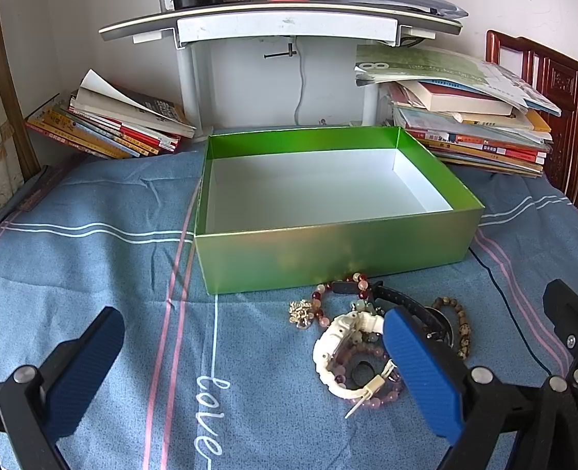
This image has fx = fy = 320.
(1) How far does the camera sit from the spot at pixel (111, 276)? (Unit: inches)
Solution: About 11.3 inches.
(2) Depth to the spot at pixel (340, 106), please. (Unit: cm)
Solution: About 64.1 centimeters.
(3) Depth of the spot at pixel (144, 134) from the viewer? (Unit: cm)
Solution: About 48.0 centimeters.
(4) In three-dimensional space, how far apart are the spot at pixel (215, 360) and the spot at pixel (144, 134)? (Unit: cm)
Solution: About 41.2 centimeters.
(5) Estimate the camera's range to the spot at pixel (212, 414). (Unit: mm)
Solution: About 199 millimeters.
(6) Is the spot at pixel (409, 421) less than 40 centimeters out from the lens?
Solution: Yep.
